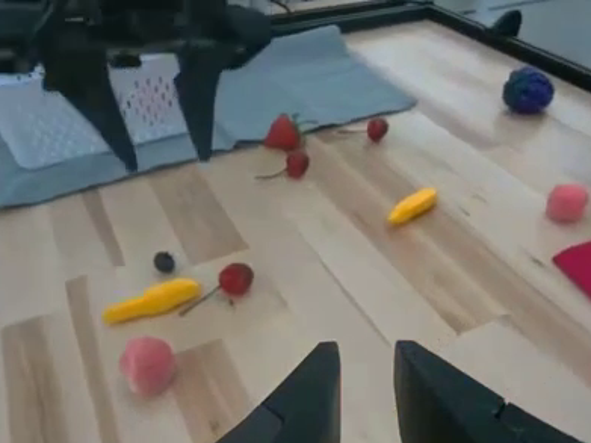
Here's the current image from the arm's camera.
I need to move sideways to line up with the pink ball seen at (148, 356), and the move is 10.8 cm left.
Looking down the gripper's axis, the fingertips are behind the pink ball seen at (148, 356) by 14.5 cm.
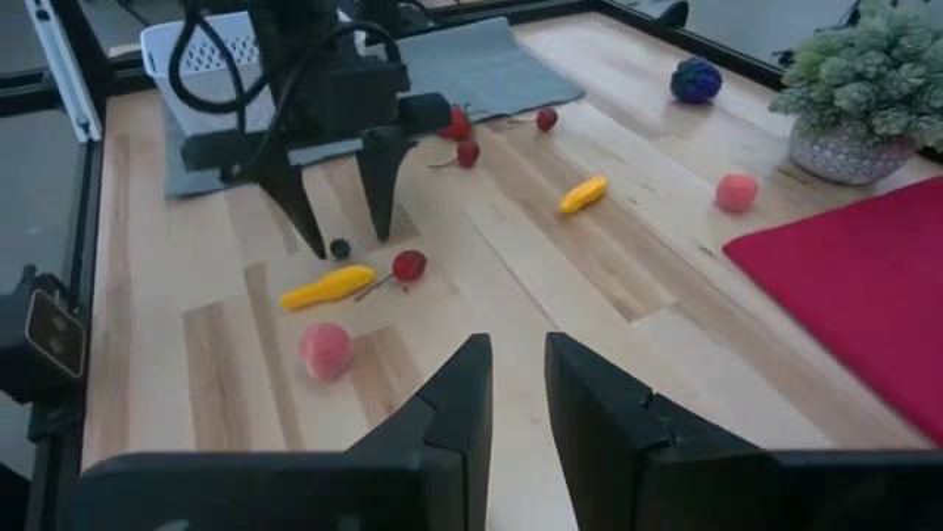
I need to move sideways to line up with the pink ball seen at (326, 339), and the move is 9.5 cm left.
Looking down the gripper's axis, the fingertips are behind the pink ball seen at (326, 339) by 14.6 cm.
